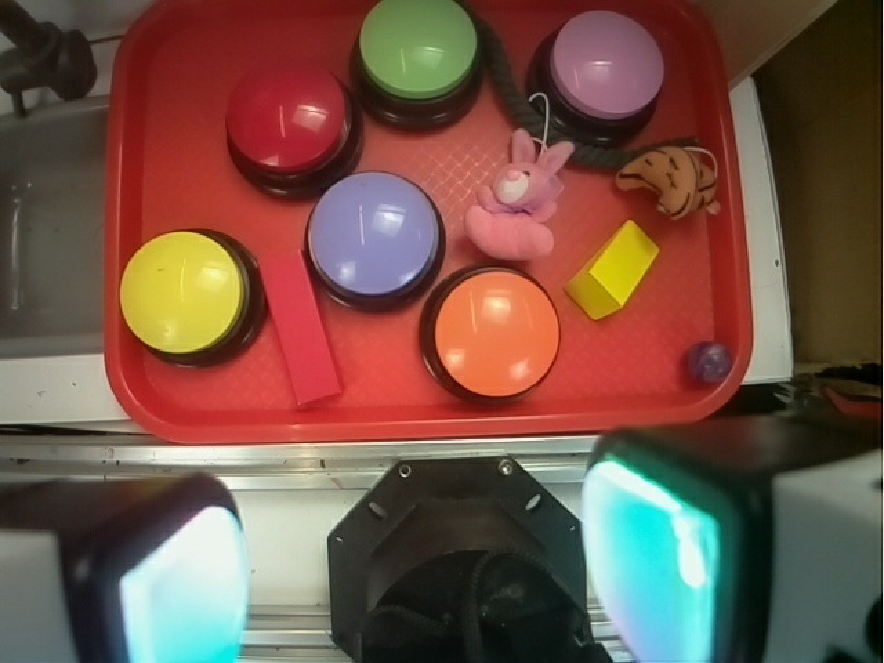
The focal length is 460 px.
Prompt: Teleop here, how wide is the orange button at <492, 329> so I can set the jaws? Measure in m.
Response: Maybe 0.083m.

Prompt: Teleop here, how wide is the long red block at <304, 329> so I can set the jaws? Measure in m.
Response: Maybe 0.030m.

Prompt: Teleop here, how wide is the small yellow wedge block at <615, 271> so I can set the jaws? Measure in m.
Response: Maybe 0.032m.

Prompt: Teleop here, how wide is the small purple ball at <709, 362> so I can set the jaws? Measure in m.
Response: Maybe 0.029m.

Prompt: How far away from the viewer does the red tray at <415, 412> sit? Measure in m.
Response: I'd say 0.288m.

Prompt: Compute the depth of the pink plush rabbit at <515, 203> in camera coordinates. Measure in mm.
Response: Somewhere near 264mm.

